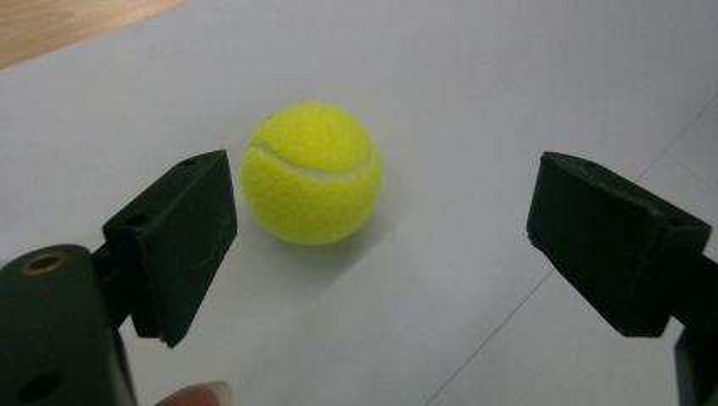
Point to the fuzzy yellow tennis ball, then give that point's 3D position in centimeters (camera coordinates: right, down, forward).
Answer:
[310, 173], at (-1.9, -1.2, 14.7)

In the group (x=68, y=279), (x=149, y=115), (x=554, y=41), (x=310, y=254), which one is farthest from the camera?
(x=554, y=41)

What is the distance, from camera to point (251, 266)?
0.19 metres

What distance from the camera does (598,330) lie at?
19.2cm

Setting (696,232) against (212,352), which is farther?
(212,352)

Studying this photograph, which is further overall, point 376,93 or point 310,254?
point 376,93

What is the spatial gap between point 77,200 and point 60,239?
0.072ft

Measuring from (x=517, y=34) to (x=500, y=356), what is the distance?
9.55 inches

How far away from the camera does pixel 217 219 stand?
0.294ft

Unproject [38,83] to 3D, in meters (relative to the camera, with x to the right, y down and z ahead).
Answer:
(-0.196, -0.073, 0.223)

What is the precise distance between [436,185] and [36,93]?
24.6cm

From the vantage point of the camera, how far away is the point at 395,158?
225mm

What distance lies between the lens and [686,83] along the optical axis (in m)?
0.29

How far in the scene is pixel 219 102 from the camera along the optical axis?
22.9cm

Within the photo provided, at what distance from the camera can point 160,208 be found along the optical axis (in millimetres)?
71

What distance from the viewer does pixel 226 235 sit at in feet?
0.31

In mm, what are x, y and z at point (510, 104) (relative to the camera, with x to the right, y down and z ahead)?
(106, -69, 256)

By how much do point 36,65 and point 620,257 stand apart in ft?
1.03
